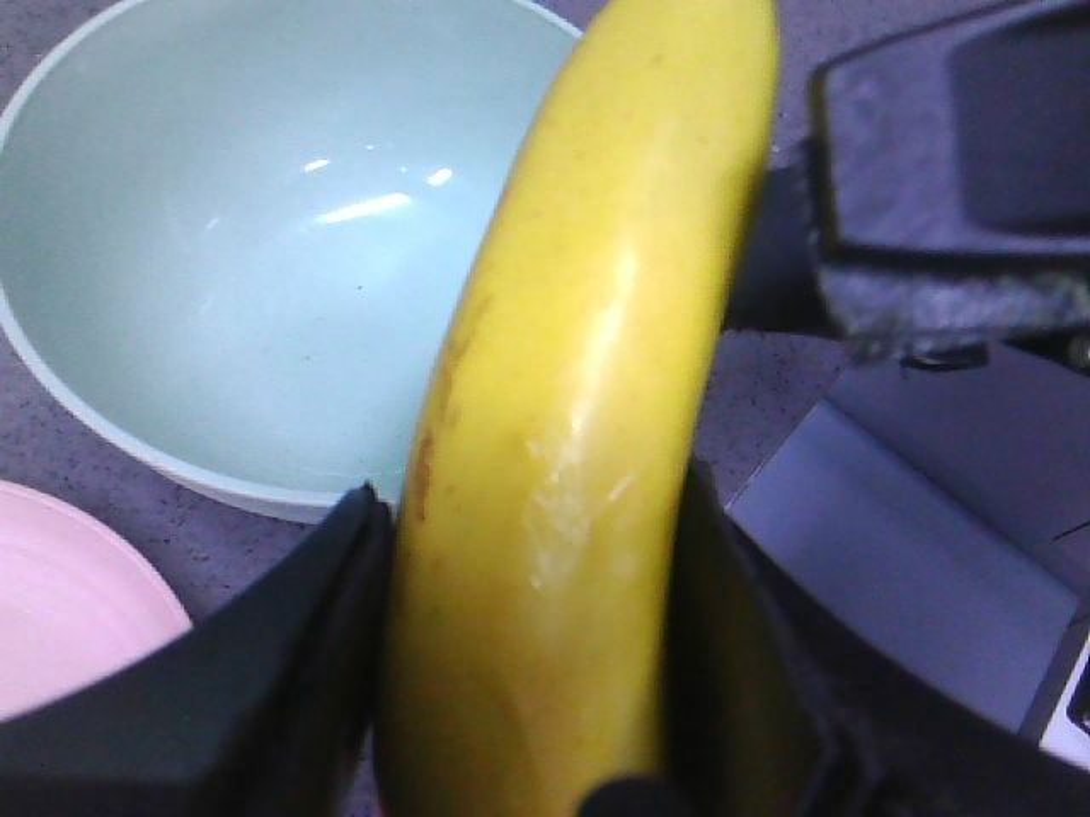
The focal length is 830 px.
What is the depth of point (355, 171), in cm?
33.2
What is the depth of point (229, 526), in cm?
27.8
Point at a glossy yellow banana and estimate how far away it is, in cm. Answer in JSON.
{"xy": [523, 656], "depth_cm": 9.5}
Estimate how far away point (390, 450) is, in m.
0.291
